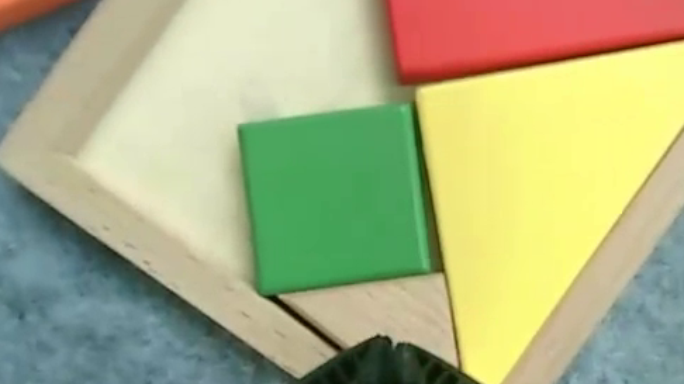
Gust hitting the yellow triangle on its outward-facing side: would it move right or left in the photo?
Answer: left
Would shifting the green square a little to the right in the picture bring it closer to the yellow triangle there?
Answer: yes
